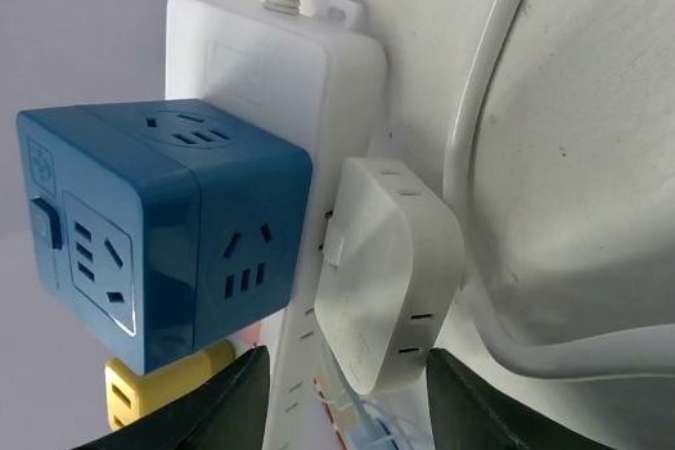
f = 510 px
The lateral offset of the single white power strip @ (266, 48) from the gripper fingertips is 0.023 meters left.
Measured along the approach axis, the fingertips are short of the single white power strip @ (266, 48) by 0.062 meters.
